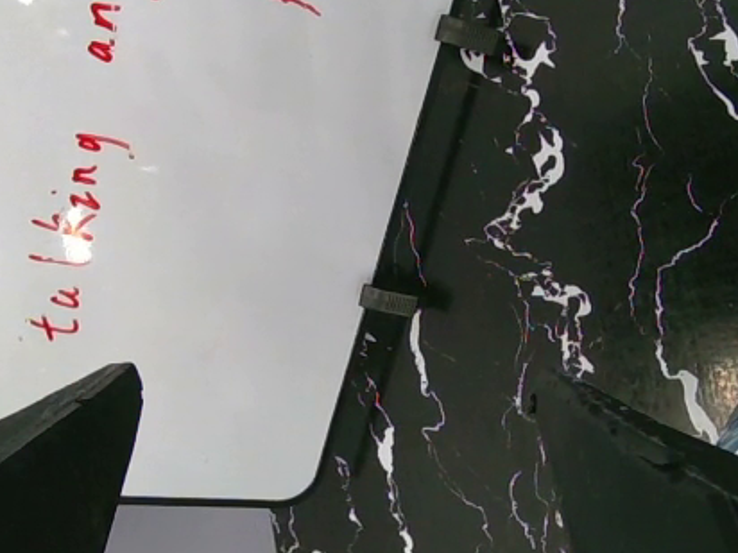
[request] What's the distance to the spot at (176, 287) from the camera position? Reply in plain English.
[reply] Seen from the camera, the spot at (176, 287) lies at a depth of 35.5 centimetres.
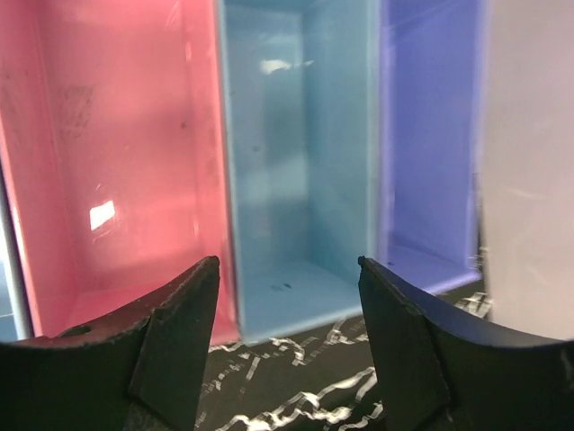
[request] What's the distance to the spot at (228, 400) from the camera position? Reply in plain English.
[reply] Seen from the camera, the spot at (228, 400) lies at a depth of 24.4 centimetres.
